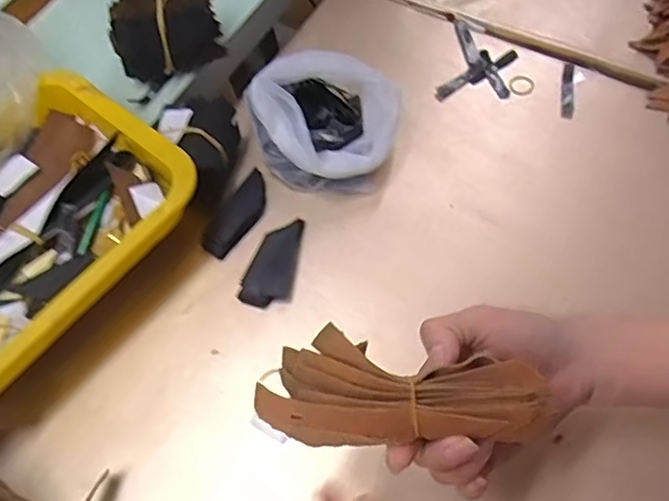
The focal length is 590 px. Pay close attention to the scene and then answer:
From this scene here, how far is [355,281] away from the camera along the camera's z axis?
0.464 m

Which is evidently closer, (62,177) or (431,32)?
(62,177)

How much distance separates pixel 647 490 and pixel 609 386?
0.301ft

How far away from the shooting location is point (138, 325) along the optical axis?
466mm

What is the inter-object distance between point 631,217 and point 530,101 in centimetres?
13.3

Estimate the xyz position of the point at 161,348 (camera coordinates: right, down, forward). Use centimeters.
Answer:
(-13.4, 7.6, 45.7)

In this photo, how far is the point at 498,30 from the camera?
566 millimetres

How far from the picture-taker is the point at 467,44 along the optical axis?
557mm

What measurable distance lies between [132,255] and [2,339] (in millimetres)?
108

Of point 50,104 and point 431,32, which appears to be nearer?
point 50,104

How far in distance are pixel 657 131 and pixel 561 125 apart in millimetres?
76

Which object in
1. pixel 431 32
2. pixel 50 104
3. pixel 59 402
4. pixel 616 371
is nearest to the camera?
pixel 616 371

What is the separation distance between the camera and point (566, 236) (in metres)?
0.468

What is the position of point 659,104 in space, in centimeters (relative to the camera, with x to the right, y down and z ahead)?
(27.6, -12.4, 50.1)

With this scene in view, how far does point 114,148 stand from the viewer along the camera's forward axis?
490 millimetres

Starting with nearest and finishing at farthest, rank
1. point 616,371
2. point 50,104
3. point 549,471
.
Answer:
point 616,371
point 549,471
point 50,104

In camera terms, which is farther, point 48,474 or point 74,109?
point 74,109

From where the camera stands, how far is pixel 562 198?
48.2 centimetres

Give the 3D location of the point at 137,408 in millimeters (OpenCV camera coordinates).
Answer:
(-146, 118, 440)

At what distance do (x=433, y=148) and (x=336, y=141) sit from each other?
0.290ft

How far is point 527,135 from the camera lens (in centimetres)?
51.0

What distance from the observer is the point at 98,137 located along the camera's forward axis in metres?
0.502

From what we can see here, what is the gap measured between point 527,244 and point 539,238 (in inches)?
0.48
